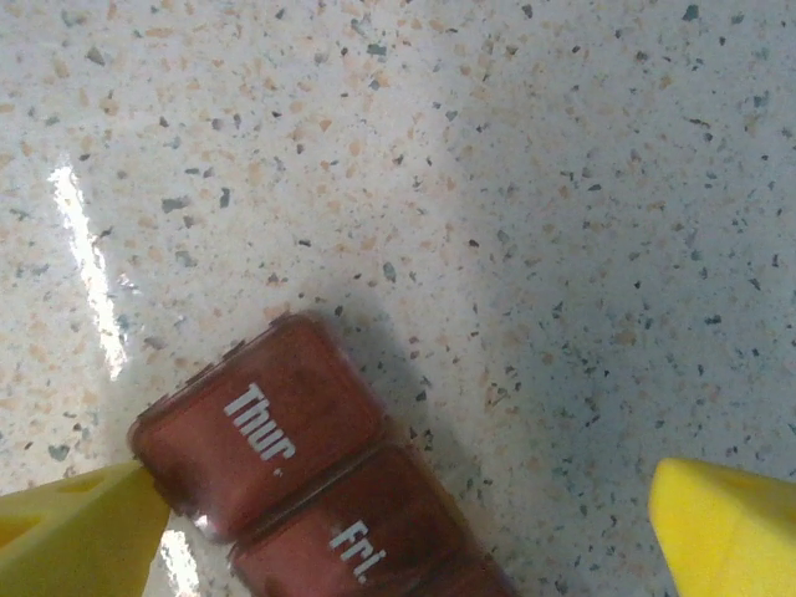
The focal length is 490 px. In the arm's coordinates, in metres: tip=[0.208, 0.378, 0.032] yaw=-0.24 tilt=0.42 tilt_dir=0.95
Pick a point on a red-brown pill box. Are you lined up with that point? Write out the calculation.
Red-brown pill box: at (271, 419)
Spot straight below the gripper: (405, 480)
Offset right in the picture ≈ -0.025 m
Offset up in the picture ≈ 0.013 m
Picture right, in the arm's axes = (cos(yaw), sin(yaw)) = (cos(-0.24), sin(-0.24)) = (0.971, -0.238)
Picture up, in the arm's axes = (-sin(yaw), cos(yaw)) = (0.238, 0.971)
Move = offset right × picture right + offset up × picture up = -0.025 × (0.971, -0.238) + 0.013 × (0.238, 0.971) = (-0.021, 0.019) m
Goal = tip + move = (0.208, 0.378) + (-0.021, 0.019) = (0.187, 0.397) m
Length of the move = √((-0.021)² + 0.019²) = 0.028 m
Lined up (within 0.02 m)? 0.028 ≥ 0.02, so no
